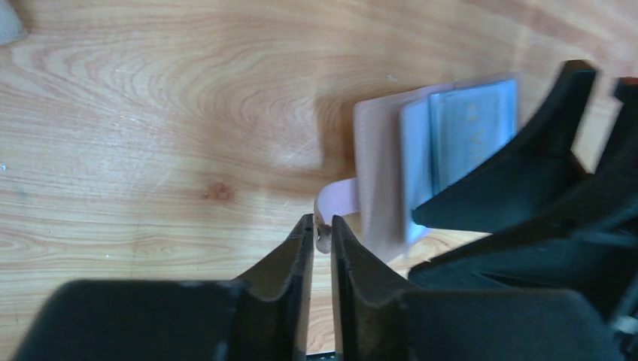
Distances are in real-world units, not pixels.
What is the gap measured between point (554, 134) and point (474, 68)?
0.282ft

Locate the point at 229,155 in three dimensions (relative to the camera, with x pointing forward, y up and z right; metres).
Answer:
(0.180, 0.016, -0.053)

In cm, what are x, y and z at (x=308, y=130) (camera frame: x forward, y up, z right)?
(19.4, 3.2, -1.0)

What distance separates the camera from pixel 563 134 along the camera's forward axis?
16.4 centimetres

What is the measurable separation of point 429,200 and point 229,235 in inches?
4.90

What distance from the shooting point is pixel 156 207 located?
172mm

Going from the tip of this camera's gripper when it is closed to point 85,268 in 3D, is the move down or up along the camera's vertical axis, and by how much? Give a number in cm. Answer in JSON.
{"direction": "down", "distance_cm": 2.6}

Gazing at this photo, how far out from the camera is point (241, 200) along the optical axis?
0.188 m

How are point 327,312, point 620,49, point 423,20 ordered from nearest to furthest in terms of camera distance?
1. point 423,20
2. point 327,312
3. point 620,49

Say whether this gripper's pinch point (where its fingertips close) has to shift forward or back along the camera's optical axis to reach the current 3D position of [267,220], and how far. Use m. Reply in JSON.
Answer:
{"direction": "forward", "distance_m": 0.048}

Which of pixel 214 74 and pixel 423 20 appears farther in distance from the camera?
pixel 423 20

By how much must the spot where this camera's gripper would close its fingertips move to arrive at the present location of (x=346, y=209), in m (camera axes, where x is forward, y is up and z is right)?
(0.034, 0.003, 0.013)

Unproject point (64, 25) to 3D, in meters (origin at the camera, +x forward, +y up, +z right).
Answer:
(0.141, 0.069, -0.114)

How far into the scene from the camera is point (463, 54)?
222 millimetres

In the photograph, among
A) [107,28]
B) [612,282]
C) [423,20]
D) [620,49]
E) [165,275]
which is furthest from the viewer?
[620,49]

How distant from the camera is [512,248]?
134 millimetres

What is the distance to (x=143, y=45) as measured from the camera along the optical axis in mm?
153

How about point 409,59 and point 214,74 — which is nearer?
point 214,74

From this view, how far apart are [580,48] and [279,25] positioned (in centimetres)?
25.1

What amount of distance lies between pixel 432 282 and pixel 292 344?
0.121m

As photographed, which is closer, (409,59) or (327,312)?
(409,59)

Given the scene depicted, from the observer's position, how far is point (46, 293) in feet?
0.530

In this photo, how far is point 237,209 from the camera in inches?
7.42

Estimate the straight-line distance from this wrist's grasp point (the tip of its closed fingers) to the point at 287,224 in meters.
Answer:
0.058

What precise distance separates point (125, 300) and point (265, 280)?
4.6 cm

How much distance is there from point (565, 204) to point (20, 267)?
244 mm

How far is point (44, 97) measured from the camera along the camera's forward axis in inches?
5.67
